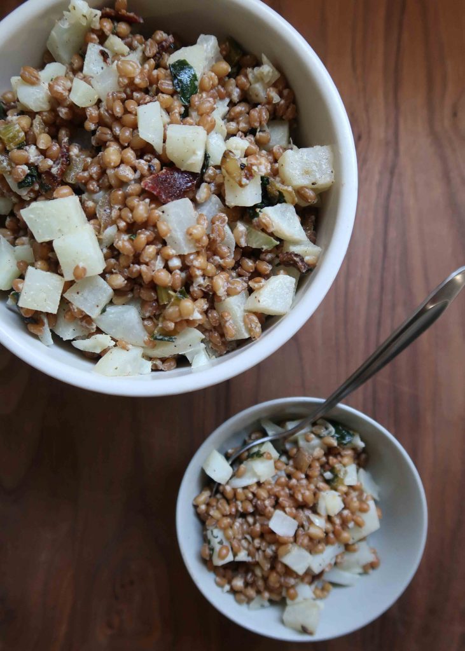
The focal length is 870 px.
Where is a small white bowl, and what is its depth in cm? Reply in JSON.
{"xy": [387, 538], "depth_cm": 47.9}
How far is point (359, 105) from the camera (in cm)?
47.3
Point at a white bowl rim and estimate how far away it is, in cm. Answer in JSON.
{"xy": [297, 404], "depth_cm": 45.7}
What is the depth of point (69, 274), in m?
0.370
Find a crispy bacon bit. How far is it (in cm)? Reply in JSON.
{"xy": [170, 184], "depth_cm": 37.4}
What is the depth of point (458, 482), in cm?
49.2
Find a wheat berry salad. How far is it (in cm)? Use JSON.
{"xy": [291, 520], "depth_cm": 45.2}
